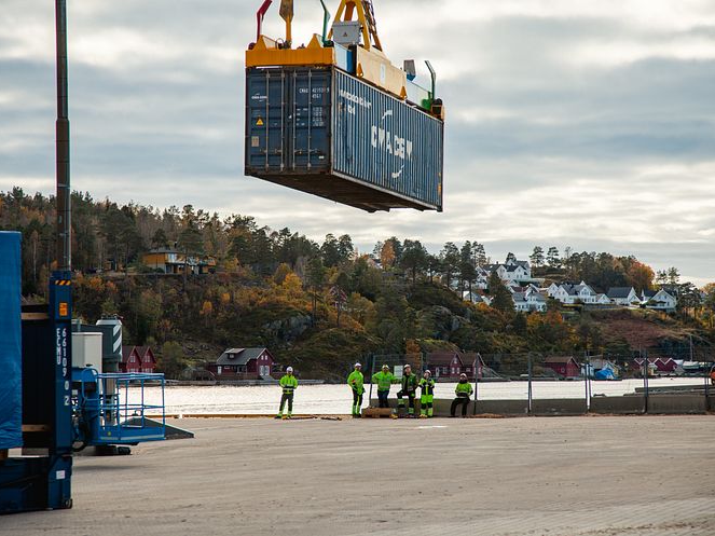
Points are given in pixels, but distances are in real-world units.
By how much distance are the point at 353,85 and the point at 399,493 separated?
26296 mm

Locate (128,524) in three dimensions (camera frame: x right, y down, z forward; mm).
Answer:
(-2612, 2932, 12967)

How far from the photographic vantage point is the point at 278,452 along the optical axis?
22770 mm

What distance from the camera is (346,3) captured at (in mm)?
43188

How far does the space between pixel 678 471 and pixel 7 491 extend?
375 inches

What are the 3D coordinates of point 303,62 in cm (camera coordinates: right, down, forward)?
(-181, -692, 3813)

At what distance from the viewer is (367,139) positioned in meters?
41.0

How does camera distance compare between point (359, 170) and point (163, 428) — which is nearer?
point (163, 428)

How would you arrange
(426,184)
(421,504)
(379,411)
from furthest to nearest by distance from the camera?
(426,184), (379,411), (421,504)

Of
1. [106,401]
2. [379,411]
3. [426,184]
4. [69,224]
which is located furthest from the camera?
[426,184]

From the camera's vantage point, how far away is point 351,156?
39.7 meters

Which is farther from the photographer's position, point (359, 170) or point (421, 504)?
point (359, 170)

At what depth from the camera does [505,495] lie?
1473cm

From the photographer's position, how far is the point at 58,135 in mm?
17480

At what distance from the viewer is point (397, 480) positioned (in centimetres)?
1683

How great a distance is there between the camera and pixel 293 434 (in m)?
28.3

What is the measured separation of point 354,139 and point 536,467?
23119 mm

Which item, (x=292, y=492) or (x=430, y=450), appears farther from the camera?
(x=430, y=450)

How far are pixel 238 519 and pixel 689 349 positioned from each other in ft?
113

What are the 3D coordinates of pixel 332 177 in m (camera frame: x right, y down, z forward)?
(-0.85, -3.09, 38.69)

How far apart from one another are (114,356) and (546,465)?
35.8ft

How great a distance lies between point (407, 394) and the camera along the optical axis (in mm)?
36840

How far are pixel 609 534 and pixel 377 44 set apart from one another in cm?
3481
